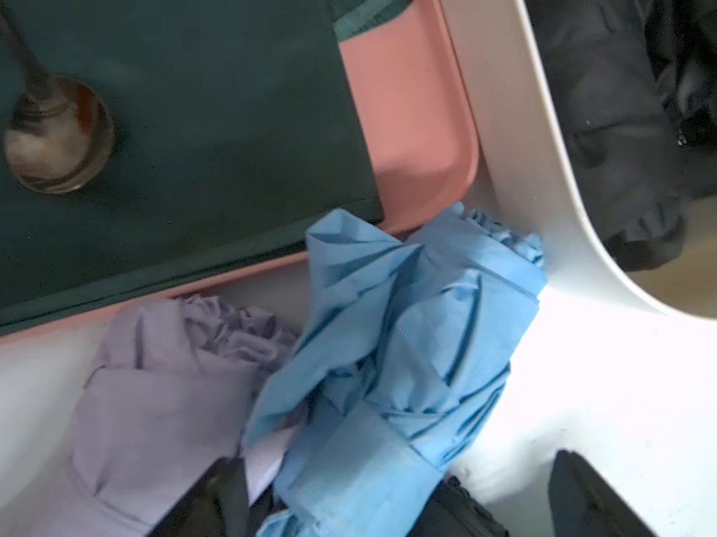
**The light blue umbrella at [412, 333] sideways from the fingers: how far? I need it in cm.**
0.4 centimeters to the right.

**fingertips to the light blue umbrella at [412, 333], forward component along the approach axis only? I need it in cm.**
4.4 centimeters.

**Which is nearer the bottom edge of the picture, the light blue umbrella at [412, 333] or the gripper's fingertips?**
The gripper's fingertips.

